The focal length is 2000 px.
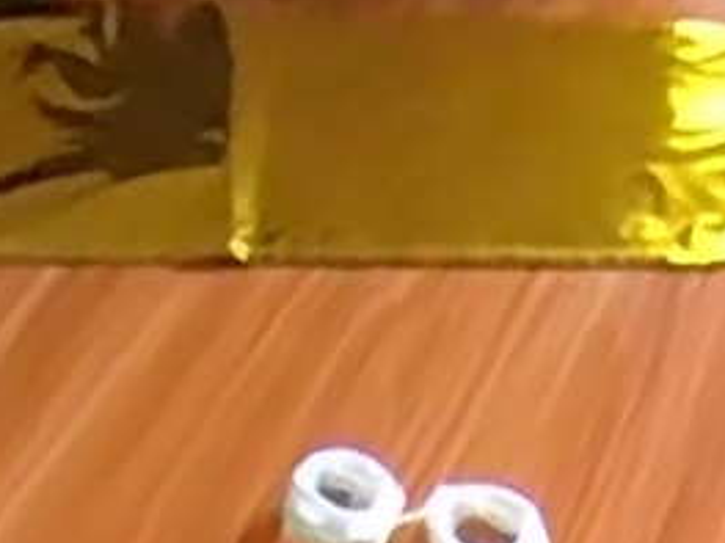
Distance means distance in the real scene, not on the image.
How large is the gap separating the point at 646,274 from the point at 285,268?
0.327ft

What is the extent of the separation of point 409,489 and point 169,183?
130 millimetres

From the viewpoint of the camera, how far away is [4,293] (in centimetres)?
54.1

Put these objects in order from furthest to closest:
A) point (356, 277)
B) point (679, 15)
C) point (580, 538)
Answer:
point (679, 15) > point (356, 277) > point (580, 538)

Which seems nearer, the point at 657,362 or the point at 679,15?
the point at 657,362

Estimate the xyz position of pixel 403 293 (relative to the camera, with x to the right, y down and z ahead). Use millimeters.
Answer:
(11, 6, 544)

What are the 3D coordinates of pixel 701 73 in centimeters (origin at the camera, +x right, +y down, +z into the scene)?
(11.0, -6.4, 64.2)

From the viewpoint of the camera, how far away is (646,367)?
0.524 m

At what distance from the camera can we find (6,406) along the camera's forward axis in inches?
20.14

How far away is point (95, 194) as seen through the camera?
1.867 feet

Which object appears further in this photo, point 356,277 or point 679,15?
point 679,15

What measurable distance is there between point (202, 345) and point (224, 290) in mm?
24

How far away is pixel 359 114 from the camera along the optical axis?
2.256ft

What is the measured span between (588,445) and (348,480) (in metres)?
0.063

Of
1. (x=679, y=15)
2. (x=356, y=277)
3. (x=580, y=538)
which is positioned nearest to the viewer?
(x=580, y=538)

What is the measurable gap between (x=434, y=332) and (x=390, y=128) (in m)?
0.167

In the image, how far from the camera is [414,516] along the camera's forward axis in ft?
1.591

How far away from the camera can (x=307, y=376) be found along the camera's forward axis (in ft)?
1.696

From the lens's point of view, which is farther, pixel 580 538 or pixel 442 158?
pixel 442 158

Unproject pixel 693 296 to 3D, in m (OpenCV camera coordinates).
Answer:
(0.090, 0.007, 0.544)

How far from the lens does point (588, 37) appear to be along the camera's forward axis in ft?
2.157

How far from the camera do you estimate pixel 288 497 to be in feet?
1.575

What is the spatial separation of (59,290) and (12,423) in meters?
0.047
